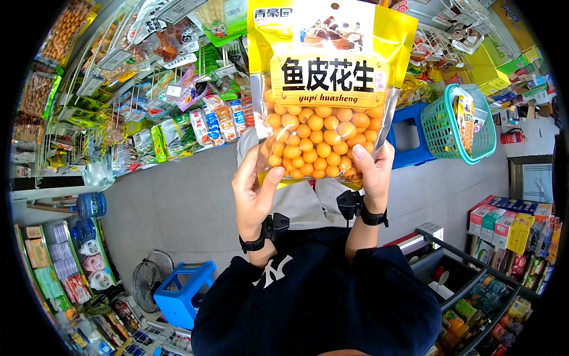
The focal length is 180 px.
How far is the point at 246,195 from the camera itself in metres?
0.23

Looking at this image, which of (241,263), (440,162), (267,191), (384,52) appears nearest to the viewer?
(384,52)

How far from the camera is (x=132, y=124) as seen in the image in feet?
2.90

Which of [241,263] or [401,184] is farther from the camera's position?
[401,184]

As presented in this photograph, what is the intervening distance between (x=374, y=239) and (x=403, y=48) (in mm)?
346

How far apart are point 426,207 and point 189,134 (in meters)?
1.71

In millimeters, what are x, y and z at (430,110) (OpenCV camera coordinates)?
(590, -269, 554)

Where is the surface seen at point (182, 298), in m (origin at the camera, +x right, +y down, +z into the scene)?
(-0.617, 0.714, 0.741)

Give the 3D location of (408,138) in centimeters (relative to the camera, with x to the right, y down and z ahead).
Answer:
(86.3, -26.4, 108.6)

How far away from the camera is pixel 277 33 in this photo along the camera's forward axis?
0.417 feet

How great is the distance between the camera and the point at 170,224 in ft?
3.89

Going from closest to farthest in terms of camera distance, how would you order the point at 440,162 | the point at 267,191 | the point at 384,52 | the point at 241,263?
the point at 384,52 → the point at 267,191 → the point at 241,263 → the point at 440,162

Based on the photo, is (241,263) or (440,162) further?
(440,162)

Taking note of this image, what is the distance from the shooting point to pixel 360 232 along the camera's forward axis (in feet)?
1.11

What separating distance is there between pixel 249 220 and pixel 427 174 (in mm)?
1379

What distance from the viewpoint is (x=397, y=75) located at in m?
0.14

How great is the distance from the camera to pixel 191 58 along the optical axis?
0.34m

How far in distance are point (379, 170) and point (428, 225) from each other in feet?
4.42

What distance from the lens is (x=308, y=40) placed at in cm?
13.1

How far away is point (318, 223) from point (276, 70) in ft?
1.38

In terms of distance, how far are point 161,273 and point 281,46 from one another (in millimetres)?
1735

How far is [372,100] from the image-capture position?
6.06 inches
